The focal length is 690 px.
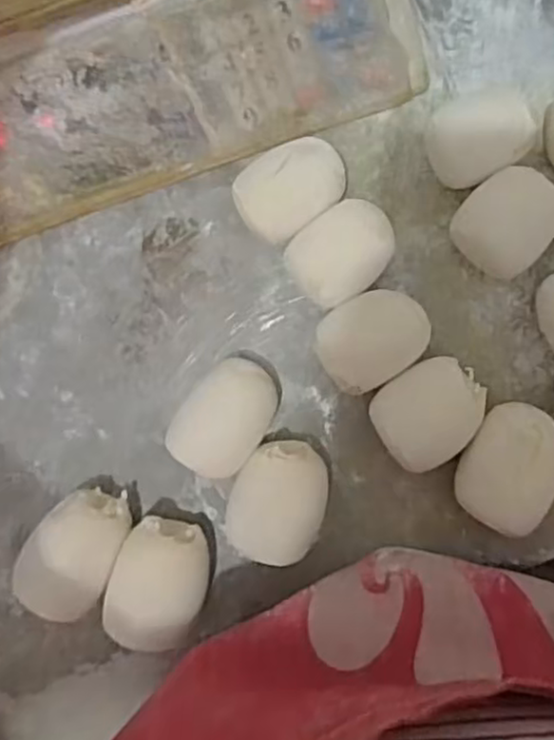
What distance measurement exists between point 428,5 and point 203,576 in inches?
14.59

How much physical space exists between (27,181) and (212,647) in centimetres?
28.0

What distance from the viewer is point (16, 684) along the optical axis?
445 mm

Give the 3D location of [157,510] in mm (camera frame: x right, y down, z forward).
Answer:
(-69, 81, 432)

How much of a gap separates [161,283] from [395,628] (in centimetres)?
23.9

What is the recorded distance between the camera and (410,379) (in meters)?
0.374

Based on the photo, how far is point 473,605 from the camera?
35.1cm

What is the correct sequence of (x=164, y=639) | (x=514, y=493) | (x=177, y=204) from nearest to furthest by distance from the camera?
1. (x=514, y=493)
2. (x=164, y=639)
3. (x=177, y=204)

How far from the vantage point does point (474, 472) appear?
372 millimetres

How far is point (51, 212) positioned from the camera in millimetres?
433

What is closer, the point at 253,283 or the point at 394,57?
the point at 394,57

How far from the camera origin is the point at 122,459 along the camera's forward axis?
1.445ft

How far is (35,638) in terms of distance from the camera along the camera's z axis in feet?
1.443

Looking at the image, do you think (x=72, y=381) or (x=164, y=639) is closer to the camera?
(x=164, y=639)

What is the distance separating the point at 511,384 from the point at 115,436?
242mm

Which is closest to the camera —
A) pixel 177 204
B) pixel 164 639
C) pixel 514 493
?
pixel 514 493

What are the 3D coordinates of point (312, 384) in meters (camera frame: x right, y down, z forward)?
(0.023, 0.007, 0.418)

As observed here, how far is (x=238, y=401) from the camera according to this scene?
397 millimetres

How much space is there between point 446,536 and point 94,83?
327mm

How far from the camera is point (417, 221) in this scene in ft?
1.340

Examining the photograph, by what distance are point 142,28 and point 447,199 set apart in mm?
200

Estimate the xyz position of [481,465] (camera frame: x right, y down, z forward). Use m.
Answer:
(0.111, 0.051, 0.369)
